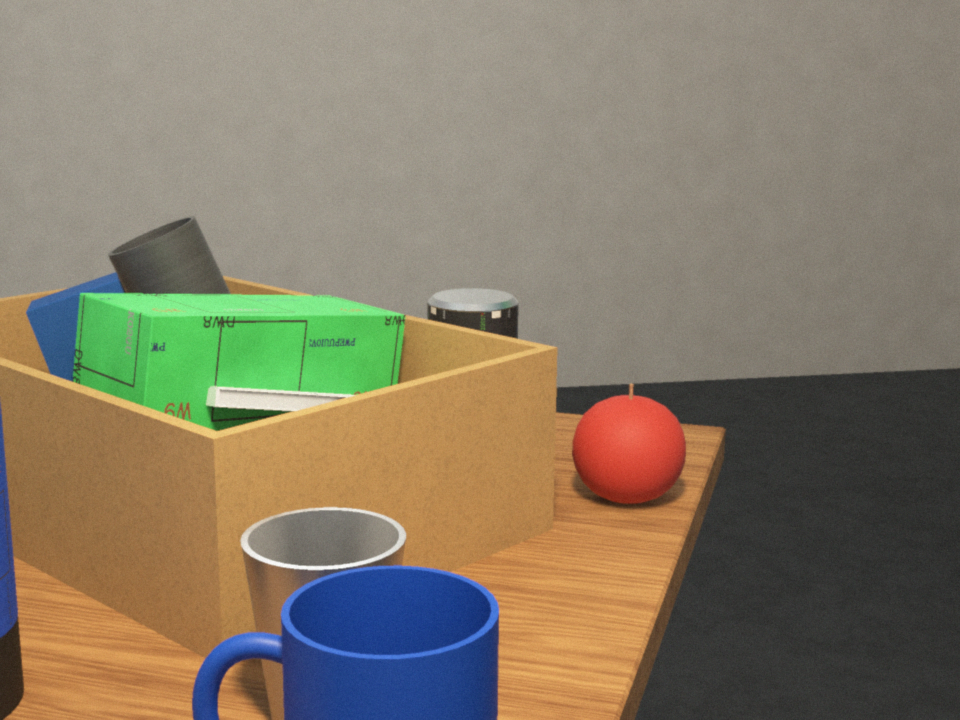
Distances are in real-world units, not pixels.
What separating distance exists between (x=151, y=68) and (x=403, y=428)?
8.653ft

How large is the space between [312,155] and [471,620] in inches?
112.02

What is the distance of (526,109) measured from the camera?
3.361m

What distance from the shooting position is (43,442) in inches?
29.35

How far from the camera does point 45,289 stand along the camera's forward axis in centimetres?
322.4

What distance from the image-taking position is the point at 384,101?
328.2cm

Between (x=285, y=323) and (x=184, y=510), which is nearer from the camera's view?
(x=184, y=510)

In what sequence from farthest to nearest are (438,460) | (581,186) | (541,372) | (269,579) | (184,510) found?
(581,186), (541,372), (438,460), (184,510), (269,579)

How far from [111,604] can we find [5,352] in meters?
0.297

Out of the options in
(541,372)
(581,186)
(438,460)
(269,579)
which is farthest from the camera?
(581,186)

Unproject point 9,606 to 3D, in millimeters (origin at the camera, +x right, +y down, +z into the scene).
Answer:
(-217, 114, 609)

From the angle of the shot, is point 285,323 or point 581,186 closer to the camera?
point 285,323

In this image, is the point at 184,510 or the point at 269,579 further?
the point at 184,510

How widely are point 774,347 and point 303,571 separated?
3.236 m

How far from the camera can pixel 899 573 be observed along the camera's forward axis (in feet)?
7.757

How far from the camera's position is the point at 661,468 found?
0.862 m

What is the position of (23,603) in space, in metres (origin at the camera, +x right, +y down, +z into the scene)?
(-0.253, 0.135, 0.731)

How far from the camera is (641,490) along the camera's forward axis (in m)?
0.867

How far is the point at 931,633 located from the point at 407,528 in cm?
162.3

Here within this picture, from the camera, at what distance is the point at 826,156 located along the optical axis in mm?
3562

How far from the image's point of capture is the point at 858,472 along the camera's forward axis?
290.1 cm

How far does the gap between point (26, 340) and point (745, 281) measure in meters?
2.852

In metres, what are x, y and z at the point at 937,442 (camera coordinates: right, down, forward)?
(1.081, 0.195, 3.118)
